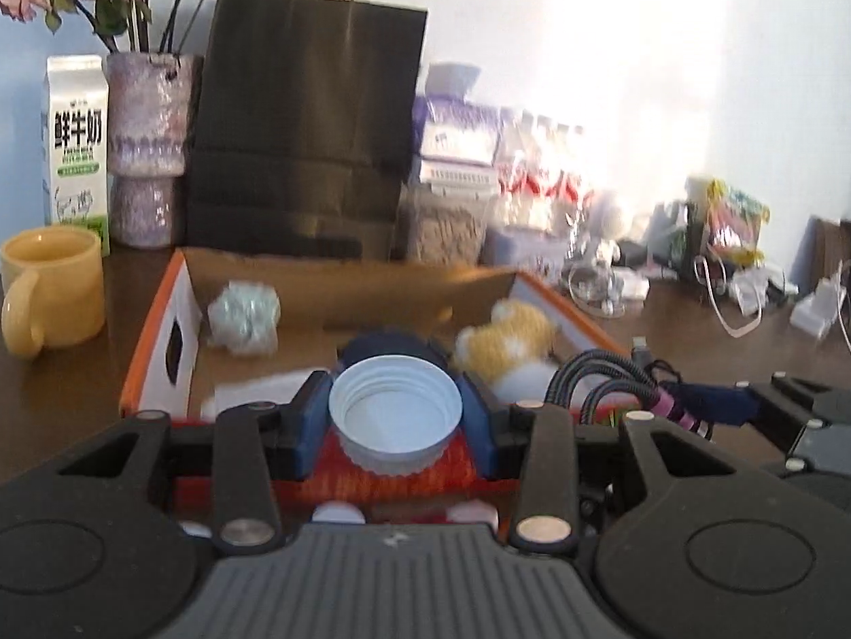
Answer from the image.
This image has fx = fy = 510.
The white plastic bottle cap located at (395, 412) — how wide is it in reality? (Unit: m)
The white plastic bottle cap located at (395, 412): about 0.034 m.

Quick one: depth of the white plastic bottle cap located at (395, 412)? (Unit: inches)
Around 5.1 in.

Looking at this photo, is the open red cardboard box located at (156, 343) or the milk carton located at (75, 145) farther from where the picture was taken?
The milk carton is deeper.

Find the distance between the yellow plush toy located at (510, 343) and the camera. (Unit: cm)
Close to 36.8 cm.

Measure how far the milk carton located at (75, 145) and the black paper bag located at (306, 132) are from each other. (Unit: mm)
Around 272 mm.

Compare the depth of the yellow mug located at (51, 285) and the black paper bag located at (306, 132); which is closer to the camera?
The nearer one is the yellow mug.

